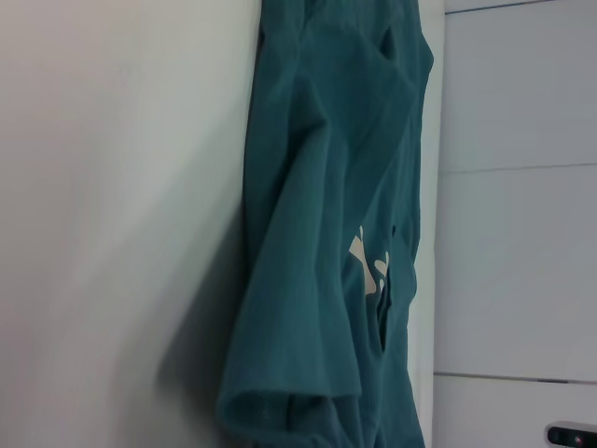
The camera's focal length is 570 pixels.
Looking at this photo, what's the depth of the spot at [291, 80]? 24.6 centimeters.
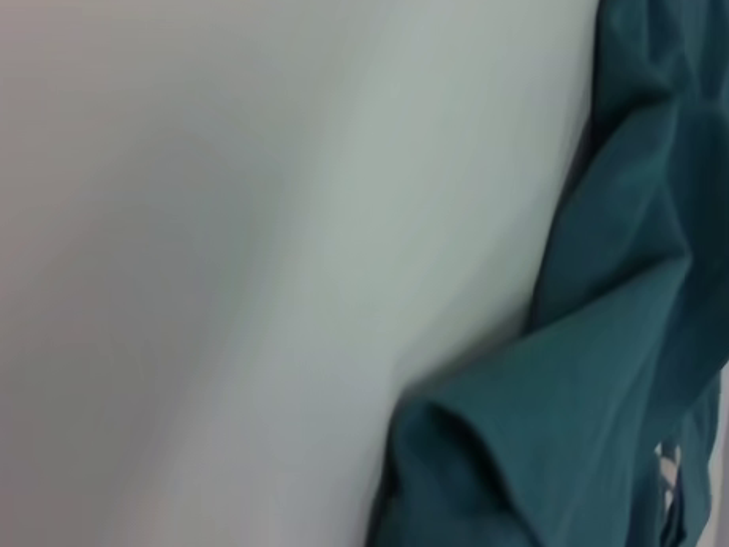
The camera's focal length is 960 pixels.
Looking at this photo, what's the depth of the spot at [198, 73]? 11.5 centimeters.
